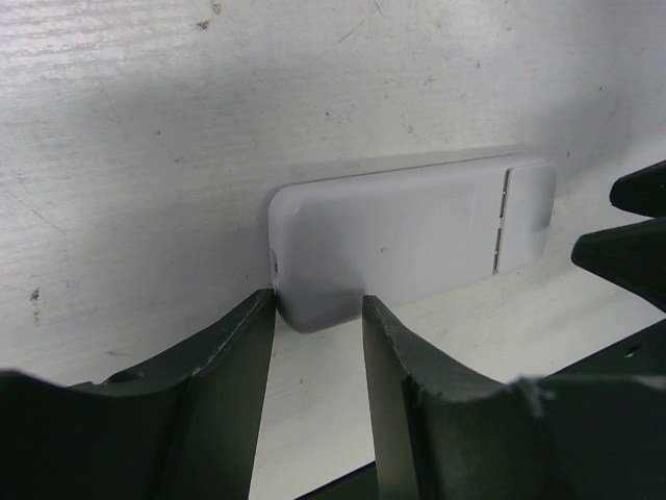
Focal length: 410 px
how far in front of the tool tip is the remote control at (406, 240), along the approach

2.2 centimeters

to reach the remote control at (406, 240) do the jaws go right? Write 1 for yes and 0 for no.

1

